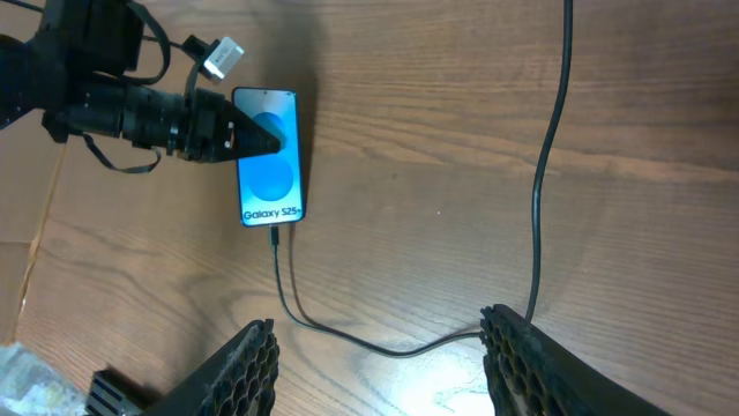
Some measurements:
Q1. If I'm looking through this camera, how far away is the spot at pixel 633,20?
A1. The estimated depth of the spot at pixel 633,20 from the camera is 32.5 centimetres.

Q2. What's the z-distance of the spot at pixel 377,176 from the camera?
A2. The spot at pixel 377,176 has a depth from the camera of 42.2 centimetres.

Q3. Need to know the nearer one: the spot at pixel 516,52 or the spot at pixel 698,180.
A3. Of the spot at pixel 698,180 and the spot at pixel 516,52, the one nearer the lens is the spot at pixel 698,180.

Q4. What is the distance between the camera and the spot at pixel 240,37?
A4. The distance from the camera to the spot at pixel 240,37 is 57.7 centimetres.

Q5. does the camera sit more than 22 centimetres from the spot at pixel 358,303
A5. Yes

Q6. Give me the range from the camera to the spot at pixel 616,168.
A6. The camera sees the spot at pixel 616,168 at a depth of 31.3 centimetres.

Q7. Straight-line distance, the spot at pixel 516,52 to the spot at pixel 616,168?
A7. Measured point to point, the spot at pixel 516,52 and the spot at pixel 616,168 are 14.6 centimetres apart.

